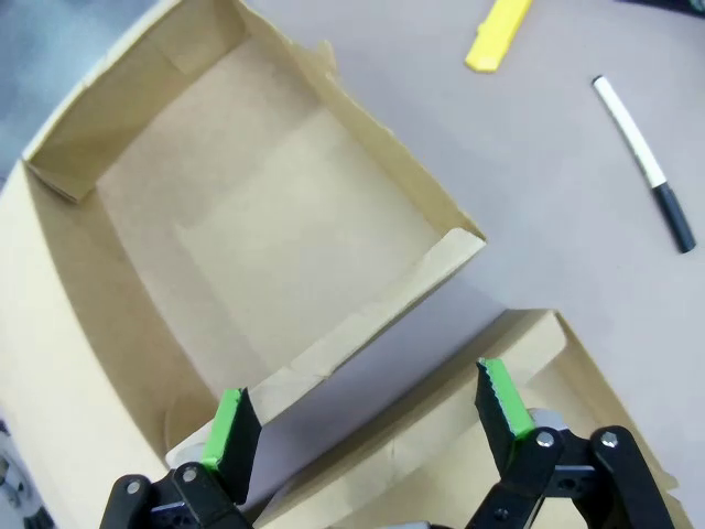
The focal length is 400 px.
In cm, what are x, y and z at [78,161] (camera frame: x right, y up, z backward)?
(-20.6, 8.2, -24.4)

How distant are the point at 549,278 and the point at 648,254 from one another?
0.268ft

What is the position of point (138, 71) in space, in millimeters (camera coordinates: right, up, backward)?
(-145, 135, -220)

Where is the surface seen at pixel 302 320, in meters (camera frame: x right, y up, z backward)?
(-0.032, -0.032, -0.252)

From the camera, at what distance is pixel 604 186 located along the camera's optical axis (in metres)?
0.231

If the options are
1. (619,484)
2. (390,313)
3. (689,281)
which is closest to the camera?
(619,484)

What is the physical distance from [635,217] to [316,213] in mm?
220

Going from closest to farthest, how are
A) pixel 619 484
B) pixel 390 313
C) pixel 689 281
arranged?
pixel 619 484, pixel 390 313, pixel 689 281

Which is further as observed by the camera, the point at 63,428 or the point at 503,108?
the point at 503,108

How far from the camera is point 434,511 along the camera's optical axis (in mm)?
228

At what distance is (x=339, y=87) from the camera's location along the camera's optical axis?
0.188 metres

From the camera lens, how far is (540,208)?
237 millimetres

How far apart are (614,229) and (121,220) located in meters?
0.360

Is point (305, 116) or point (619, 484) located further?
point (305, 116)

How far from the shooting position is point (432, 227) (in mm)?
244

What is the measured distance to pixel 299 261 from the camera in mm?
255

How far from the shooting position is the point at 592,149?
23.4 centimetres

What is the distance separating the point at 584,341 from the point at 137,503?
25.2 cm

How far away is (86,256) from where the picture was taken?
223 mm

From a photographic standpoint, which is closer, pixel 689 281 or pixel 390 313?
pixel 390 313

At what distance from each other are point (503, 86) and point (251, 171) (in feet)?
0.611

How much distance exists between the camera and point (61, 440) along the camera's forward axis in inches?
7.10

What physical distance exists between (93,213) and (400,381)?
0.258 meters
